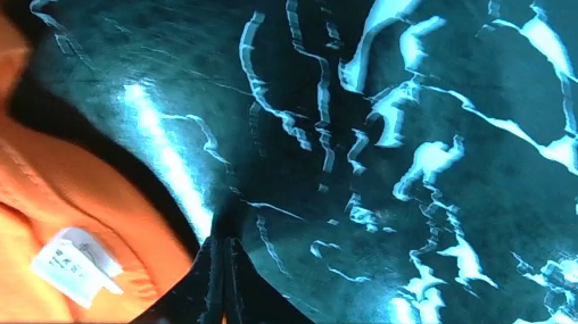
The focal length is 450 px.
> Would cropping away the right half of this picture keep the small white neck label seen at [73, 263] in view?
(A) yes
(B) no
(A) yes
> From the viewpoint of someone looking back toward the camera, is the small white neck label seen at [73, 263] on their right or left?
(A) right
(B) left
(A) right
